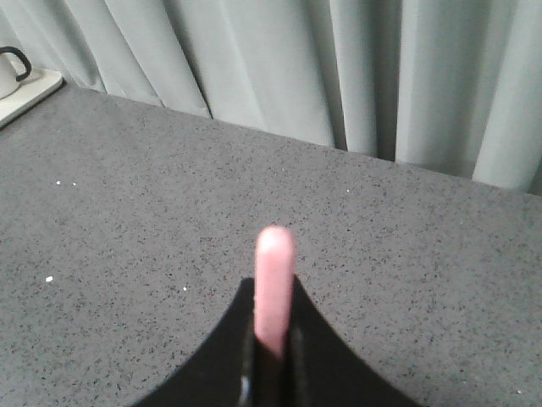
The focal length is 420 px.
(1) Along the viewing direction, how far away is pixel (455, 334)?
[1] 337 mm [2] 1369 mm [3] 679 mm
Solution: [1] 337 mm
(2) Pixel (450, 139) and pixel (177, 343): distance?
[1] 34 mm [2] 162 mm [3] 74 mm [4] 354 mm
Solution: [4] 354 mm
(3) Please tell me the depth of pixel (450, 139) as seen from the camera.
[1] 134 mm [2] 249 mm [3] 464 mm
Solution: [3] 464 mm
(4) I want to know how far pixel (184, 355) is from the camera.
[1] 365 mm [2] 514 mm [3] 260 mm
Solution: [1] 365 mm
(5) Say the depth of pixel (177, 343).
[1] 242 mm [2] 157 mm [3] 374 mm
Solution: [3] 374 mm
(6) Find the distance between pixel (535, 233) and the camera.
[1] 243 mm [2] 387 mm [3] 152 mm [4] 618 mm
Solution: [2] 387 mm
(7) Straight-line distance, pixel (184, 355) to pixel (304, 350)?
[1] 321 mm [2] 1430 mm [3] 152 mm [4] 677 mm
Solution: [1] 321 mm
